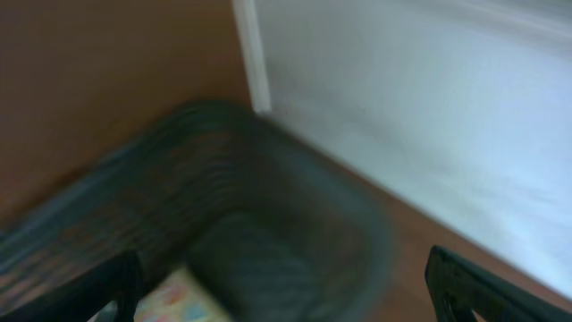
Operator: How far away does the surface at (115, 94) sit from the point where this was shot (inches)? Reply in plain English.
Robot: The surface at (115, 94) appears at a camera distance of 16.0in.
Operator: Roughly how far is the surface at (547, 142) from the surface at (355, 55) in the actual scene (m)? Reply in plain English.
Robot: Measured point to point, the surface at (547, 142) and the surface at (355, 55) are 0.277m apart.
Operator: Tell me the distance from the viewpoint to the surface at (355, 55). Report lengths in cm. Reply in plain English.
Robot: The surface at (355, 55) sits 45.3cm from the camera.
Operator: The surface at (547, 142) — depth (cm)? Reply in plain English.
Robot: Along the camera's viewing axis, the surface at (547, 142) is 35.7cm out.
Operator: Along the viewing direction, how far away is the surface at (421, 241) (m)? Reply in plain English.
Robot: The surface at (421, 241) appears at a camera distance of 0.546m.
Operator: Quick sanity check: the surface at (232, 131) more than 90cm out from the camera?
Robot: No.
